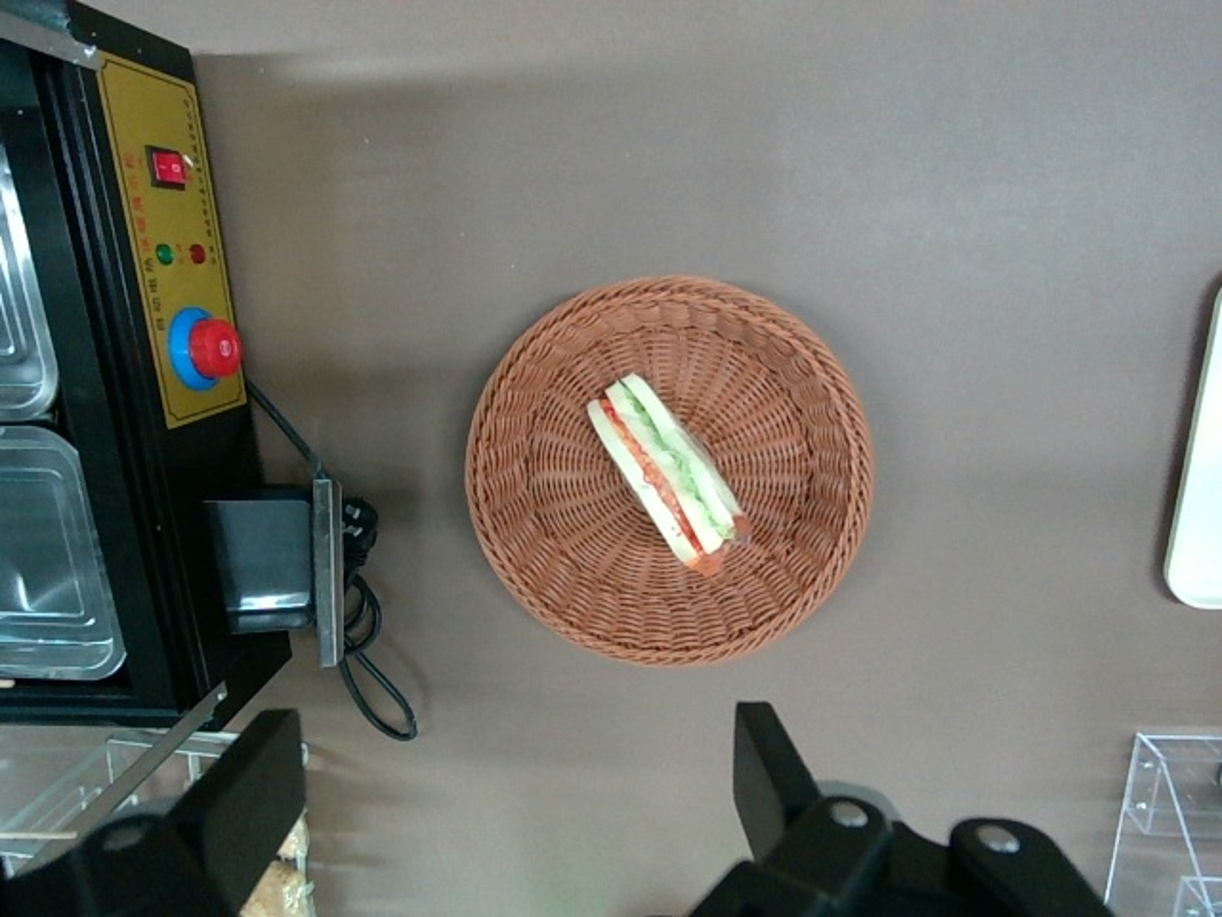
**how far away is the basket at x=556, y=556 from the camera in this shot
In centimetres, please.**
I'd say 59.3cm.

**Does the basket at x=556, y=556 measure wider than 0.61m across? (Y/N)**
N

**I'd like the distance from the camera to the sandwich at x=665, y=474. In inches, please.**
Maybe 19.2in.

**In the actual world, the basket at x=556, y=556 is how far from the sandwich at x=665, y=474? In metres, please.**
I'd say 0.148m.

